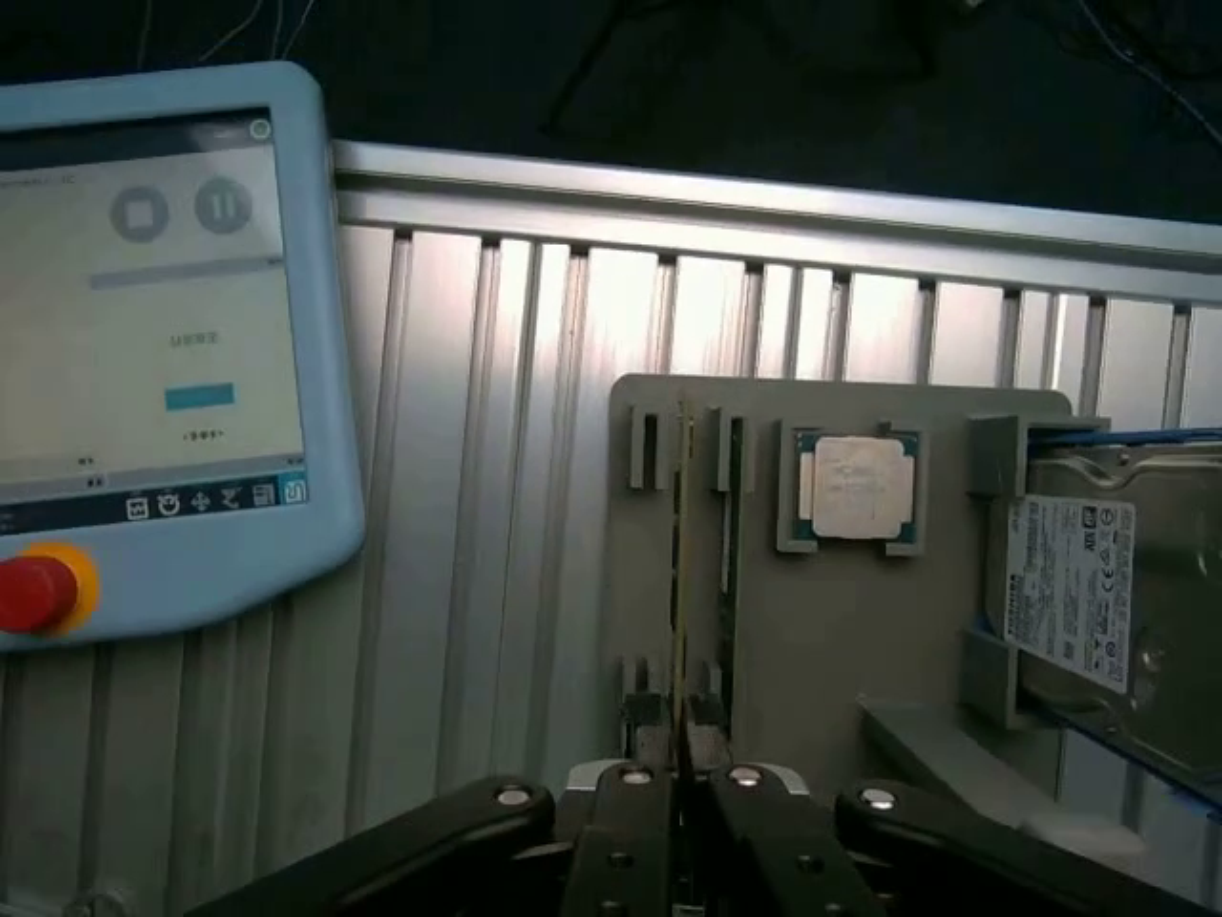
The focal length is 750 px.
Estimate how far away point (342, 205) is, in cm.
33.9
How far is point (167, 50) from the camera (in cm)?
121.1
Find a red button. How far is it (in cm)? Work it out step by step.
Position in the image: (35, 583)
Endpoints: (39, 556), (39, 631)
Span in the image = 631 - 556 = 75 px
Real span ≈ 2.8 cm
Distance from the camera = focal length · real span / span in the image = 750 · 2.8 / 75 = 28.0 cm
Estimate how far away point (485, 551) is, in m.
0.338
